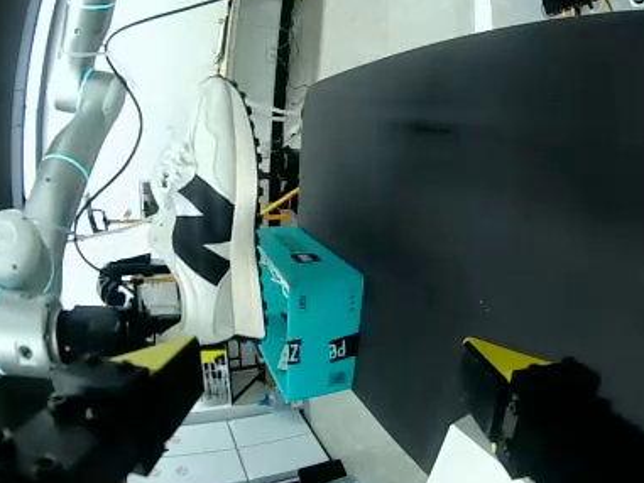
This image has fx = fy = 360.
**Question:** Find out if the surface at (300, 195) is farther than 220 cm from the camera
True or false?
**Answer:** false

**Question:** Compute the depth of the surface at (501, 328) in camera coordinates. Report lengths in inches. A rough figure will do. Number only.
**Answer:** 15

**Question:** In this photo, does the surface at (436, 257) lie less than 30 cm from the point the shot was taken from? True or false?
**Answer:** false

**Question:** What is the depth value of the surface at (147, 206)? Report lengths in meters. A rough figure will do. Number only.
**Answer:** 2.92

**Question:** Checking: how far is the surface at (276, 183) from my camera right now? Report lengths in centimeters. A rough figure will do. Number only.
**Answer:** 359

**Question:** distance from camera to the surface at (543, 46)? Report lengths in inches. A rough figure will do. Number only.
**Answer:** 11

